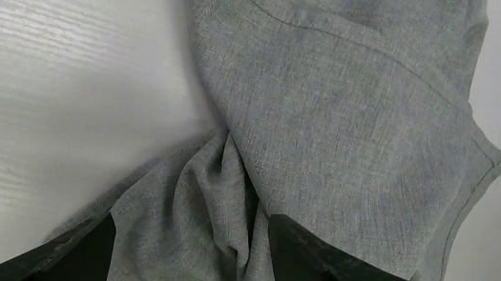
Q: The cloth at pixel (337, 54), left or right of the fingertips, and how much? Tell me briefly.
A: 0.08 metres right, approximately.
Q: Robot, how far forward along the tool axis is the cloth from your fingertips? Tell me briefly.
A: 0.10 metres from the fingertips.
